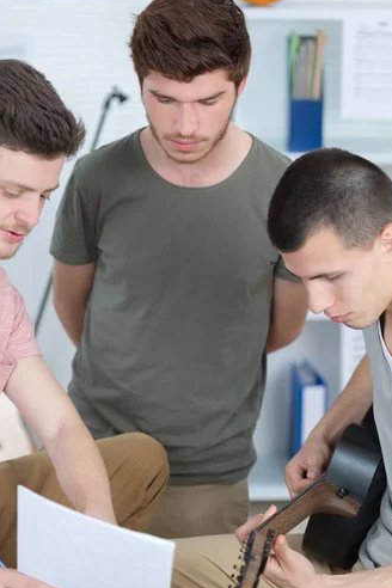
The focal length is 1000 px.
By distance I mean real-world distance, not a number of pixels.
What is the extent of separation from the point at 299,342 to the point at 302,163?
193 cm

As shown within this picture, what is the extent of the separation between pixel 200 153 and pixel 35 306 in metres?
1.48

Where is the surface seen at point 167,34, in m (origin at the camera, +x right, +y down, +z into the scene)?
(-0.06, -0.53, 2.05)

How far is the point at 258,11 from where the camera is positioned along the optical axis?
3.21m

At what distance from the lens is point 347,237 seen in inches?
65.4

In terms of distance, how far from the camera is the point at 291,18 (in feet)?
10.5

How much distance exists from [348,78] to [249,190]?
117 cm

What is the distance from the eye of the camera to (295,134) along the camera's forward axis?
331 cm

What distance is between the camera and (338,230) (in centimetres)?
166

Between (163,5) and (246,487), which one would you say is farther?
(246,487)

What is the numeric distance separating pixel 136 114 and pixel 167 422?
1.37 metres

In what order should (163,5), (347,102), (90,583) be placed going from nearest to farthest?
(90,583)
(163,5)
(347,102)

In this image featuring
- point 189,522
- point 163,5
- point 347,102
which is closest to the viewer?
point 163,5

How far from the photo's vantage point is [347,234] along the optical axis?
166cm

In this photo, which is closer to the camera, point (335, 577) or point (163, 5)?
point (335, 577)

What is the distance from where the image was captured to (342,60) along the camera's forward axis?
3.28 m

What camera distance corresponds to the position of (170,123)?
2.09 m

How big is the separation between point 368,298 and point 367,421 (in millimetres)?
410

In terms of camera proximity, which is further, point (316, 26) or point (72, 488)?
point (316, 26)

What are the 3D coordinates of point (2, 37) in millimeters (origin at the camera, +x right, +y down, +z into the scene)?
(-650, -863, 3346)

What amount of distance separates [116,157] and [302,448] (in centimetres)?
81

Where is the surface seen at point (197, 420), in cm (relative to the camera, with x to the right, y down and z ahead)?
(0, 31, 241)

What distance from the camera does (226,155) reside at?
2.31 m
